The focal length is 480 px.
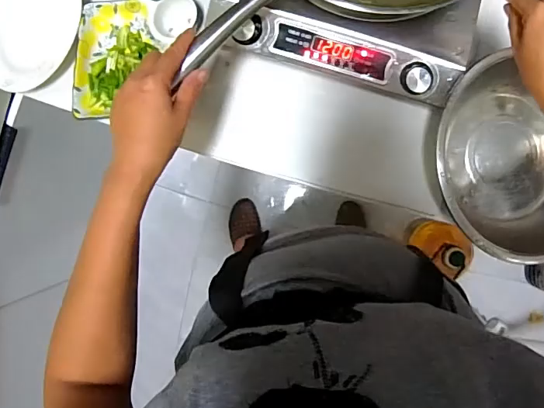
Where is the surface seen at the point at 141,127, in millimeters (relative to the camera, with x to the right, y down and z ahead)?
(-121, -64, 420)

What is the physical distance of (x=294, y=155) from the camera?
647 mm

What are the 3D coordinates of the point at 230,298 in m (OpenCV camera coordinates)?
(-0.039, 0.083, 0.415)

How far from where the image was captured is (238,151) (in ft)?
2.142

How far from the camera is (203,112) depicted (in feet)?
2.138

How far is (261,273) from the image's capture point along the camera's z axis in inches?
16.90

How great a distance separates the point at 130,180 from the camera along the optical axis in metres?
0.416

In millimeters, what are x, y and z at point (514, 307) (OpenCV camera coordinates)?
(775, 367, 1405)

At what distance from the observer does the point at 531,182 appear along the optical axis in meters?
0.627

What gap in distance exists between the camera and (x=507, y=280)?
4.591 feet

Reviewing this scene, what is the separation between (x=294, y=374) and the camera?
28.1 cm

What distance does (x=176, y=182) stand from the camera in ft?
4.881
